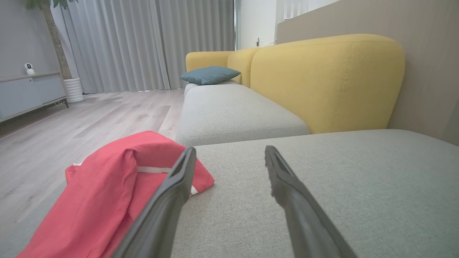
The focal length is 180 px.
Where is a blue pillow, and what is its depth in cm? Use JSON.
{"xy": [212, 74], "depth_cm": 169.9}
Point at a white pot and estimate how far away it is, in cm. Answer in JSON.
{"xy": [72, 83], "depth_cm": 255.6}
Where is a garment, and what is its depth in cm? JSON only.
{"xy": [109, 191], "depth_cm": 19.4}
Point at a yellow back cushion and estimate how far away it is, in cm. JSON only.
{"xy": [330, 77], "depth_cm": 65.4}
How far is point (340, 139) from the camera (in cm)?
49.1
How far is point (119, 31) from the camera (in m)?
3.03
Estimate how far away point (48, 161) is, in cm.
111.2
